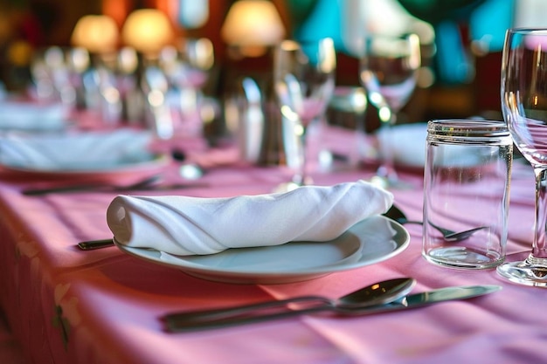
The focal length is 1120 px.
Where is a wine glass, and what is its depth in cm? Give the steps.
Position in the image: (389, 89)
Edge pixels: (385, 185), (391, 37)
Size in pixels = √((391 − 385)² + (185 − 37)²) = 148 px
Actual size ≈ 18.0 cm
Depth = focal length × actual size / size in pixels = 1120 × 18.0 / 148 = 136.2 cm
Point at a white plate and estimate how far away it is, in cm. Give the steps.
Position in the image: (293, 255)
Edge pixels: (122, 250), (408, 242)
Size in pixels = √((408 − 122)² + (250 − 242)²) = 286 px
Actual size ≈ 22.9 cm
Depth = focal length × actual size / size in pixels = 1120 × 22.9 / 286 = 89.7 cm
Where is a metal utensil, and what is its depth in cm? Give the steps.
Position in the image: (342, 312)
Edge pixels: (169, 327), (499, 288)
Size in pixels = √((499 − 169)² + (327 − 288)²) = 332 px
Actual size ≈ 24.2 cm
Depth = focal length × actual size / size in pixels = 1120 × 24.2 / 332 = 81.6 cm
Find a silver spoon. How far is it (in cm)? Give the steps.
Position in the image: (297, 305)
Edge pixels: (164, 321), (411, 290)
Size in pixels = √((411 − 164)² + (321 − 290)²) = 249 px
Actual size ≈ 17.9 cm
Depth = focal length × actual size / size in pixels = 1120 × 17.9 / 249 = 80.5 cm
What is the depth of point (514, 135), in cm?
90.9
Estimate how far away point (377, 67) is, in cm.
135.5
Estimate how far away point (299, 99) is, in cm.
128.0
